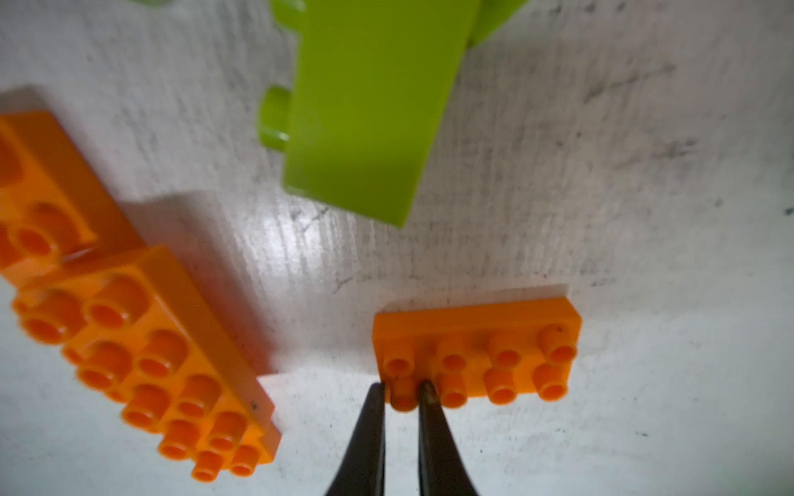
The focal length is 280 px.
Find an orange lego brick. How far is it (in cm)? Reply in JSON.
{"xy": [500, 352], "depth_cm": 8.5}
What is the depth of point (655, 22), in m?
0.062
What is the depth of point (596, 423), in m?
0.129
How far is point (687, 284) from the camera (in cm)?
9.6
